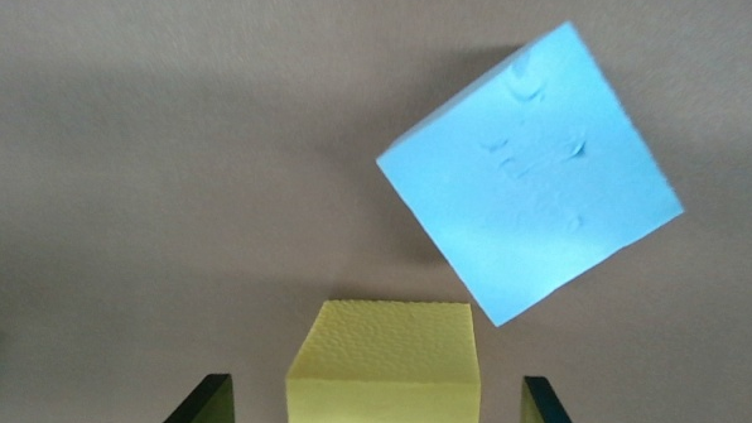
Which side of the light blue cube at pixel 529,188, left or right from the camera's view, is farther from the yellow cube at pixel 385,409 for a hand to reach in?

right

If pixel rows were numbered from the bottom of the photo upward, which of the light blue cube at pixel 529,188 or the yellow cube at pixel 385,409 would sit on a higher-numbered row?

the light blue cube

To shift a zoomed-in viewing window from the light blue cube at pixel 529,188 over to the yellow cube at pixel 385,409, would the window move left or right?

left

